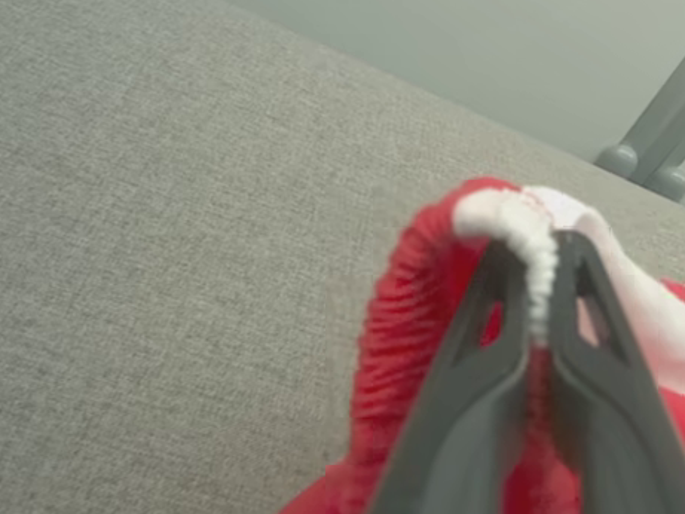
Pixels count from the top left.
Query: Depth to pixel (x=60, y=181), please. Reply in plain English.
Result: Its depth is about 25.1 centimeters.
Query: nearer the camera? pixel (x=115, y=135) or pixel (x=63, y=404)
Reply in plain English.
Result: That's pixel (x=63, y=404).
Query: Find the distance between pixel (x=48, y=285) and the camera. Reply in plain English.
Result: 22.4 centimeters, roughly.
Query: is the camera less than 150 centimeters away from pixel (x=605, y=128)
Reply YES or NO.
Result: YES.
